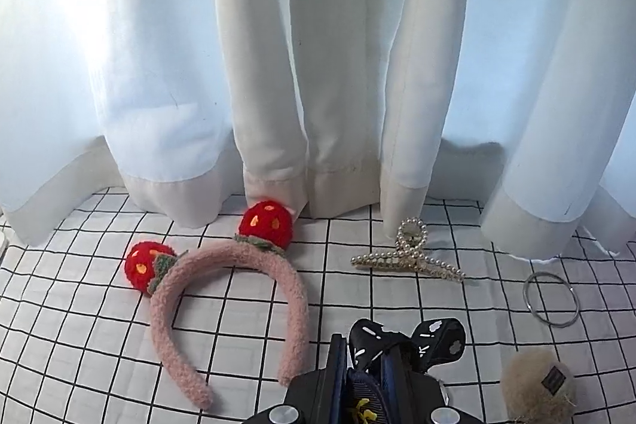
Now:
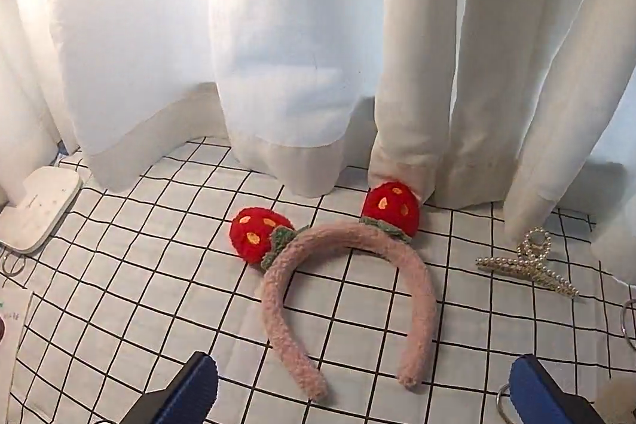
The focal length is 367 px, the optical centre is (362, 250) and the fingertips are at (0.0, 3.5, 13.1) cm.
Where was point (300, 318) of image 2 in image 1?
[188, 336]
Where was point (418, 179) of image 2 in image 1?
[286, 193]
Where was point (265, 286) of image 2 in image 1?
[152, 309]
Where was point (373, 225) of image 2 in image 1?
[244, 241]
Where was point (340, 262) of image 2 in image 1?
[223, 281]
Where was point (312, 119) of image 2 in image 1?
[182, 153]
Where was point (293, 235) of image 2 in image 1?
[174, 260]
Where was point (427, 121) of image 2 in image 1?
[277, 135]
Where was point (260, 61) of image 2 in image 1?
[131, 108]
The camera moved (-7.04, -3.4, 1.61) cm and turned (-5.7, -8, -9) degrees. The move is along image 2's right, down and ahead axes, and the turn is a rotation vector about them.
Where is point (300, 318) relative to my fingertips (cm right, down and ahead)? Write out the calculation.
Match in image 1: (188, 336)
Lens distortion: too large to triangulate
Depth by eye ≈ 31.4 cm
Right of the camera ≈ -5.5 cm
Down from the camera ≈ 5.9 cm
From the fingertips = (right, down, depth) - fingertips = (-5.5, 5.9, 31.4) - (0.0, 3.5, 13.1) = (-5.5, 2.4, 18.3) cm
Would closing now pinch that exact spot? no
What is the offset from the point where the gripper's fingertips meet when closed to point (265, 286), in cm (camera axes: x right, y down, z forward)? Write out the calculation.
Match in image 1: (152, 309)
Lens distortion: too large to triangulate
Depth by eye ≈ 29.8 cm
Right of the camera ≈ -8.1 cm
Down from the camera ≈ 3.0 cm
From the fingertips = (right, down, depth) - fingertips = (-8.1, 3.0, 29.8) - (0.0, 3.5, 13.1) = (-8.1, -0.5, 16.7) cm
Would closing now pinch that exact spot? no
